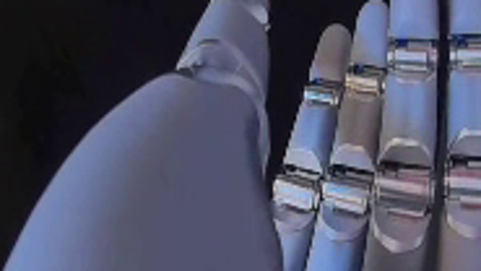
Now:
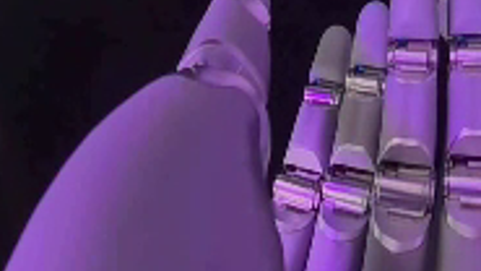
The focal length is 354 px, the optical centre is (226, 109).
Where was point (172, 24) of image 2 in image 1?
[167, 41]
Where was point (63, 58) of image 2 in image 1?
[59, 73]
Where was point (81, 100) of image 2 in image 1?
[76, 115]
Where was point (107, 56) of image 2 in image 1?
[102, 71]
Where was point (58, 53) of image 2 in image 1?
[54, 67]
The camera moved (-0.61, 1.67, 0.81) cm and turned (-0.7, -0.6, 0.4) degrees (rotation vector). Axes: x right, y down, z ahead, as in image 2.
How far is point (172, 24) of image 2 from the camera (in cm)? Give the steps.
Match in image 1: (167, 41)
Lens distortion: too large to triangulate
Estimated depth ≈ 65.0 cm
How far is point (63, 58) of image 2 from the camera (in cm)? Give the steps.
Match in image 1: (59, 73)
Lens distortion: too large to triangulate
Estimated depth ≈ 66.5 cm
